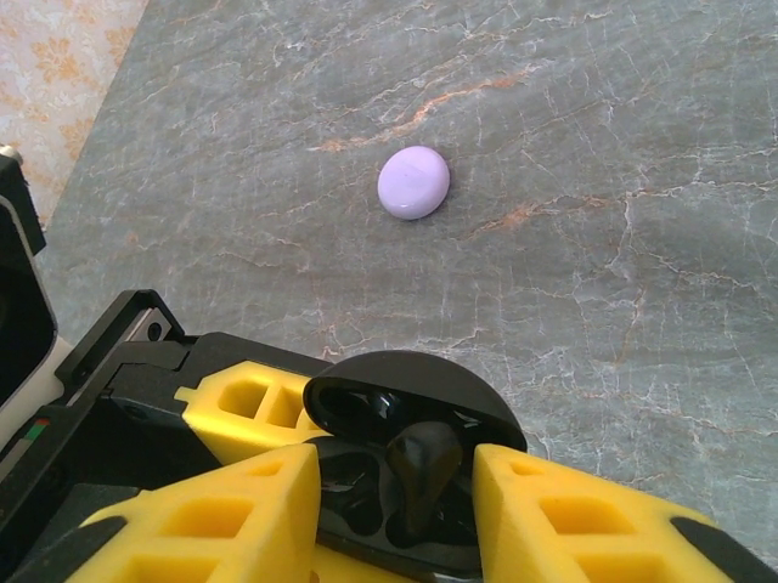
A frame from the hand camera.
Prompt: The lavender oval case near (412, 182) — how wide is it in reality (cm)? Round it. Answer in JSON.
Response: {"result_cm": 5}

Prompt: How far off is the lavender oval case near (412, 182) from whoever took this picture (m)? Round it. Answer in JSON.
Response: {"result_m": 0.30}

